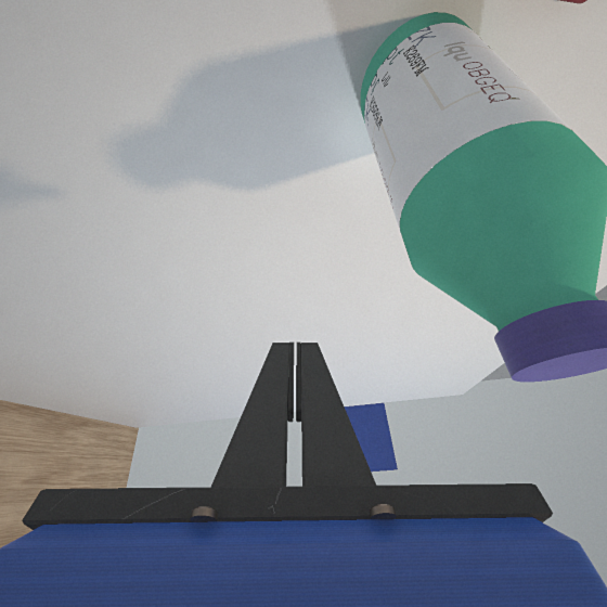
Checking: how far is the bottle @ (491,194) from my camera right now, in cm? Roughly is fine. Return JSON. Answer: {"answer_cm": 9}
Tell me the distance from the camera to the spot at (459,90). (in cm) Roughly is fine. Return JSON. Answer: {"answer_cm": 11}
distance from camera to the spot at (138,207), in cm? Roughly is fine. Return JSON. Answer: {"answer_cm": 23}
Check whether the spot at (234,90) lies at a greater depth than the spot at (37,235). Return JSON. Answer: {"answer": false}
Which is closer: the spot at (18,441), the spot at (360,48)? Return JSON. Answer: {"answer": "spot at (360,48)"}
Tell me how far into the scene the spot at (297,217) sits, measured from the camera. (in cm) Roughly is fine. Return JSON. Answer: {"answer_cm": 25}
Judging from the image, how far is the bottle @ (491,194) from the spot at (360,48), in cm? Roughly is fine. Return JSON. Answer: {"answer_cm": 12}
